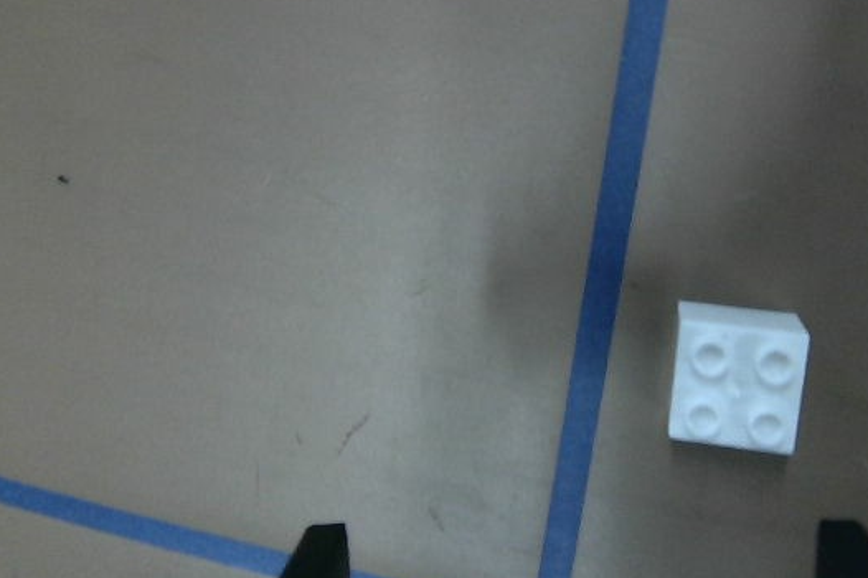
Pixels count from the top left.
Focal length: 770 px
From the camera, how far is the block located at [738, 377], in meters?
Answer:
Close to 0.196 m.
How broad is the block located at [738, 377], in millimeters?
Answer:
Something like 32 mm.
